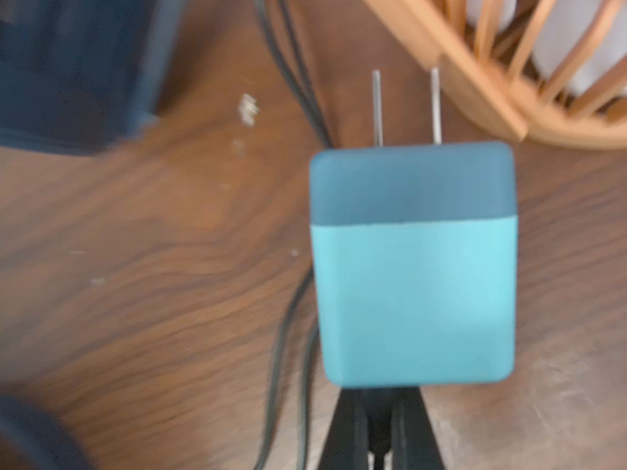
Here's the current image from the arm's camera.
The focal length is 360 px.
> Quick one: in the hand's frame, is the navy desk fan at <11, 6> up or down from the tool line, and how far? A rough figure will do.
It's 0.09 m up in the gripper's frame.
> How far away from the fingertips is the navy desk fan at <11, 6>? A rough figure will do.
0.13 m from the fingertips.
